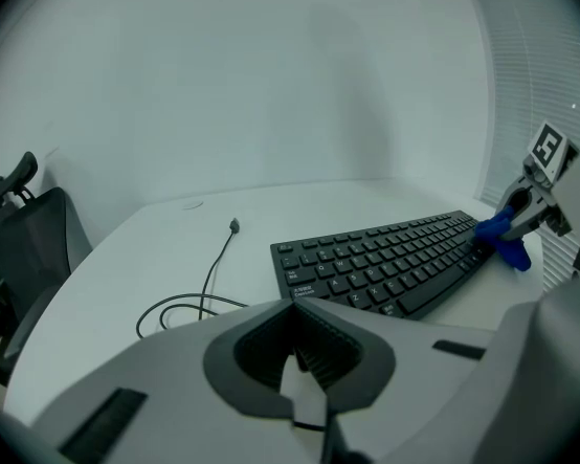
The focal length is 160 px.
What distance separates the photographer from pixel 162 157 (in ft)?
1.164

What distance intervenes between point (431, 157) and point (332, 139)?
540 millimetres

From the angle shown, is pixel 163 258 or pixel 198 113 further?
pixel 198 113

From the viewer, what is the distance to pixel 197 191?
42.7 centimetres

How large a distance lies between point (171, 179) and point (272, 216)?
356 mm

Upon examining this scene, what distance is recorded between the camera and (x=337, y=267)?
138 millimetres

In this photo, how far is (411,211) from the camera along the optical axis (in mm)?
294

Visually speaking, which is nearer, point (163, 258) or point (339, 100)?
point (163, 258)

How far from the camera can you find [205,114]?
1.090 ft

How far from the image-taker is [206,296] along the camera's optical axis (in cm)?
14.0

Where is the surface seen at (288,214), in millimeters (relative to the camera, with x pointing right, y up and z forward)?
(-3, 34, 298)

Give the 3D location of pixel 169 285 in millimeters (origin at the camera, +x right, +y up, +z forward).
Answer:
(-137, -62, 152)

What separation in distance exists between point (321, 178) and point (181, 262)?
447mm

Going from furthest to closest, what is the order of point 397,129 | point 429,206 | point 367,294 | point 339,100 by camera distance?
1. point 397,129
2. point 339,100
3. point 429,206
4. point 367,294

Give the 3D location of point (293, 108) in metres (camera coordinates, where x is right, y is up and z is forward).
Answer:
(0.008, 0.350, 0.373)

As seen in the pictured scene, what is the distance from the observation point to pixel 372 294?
0.369ft

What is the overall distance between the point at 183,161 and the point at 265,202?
11.12 inches

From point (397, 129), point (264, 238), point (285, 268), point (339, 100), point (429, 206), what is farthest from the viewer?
point (397, 129)

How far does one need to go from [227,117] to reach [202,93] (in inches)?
3.93

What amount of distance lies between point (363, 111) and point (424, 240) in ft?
1.563

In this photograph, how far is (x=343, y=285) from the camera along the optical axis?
12.3cm

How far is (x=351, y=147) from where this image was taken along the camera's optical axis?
1.499 feet

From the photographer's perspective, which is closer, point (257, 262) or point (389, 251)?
point (389, 251)
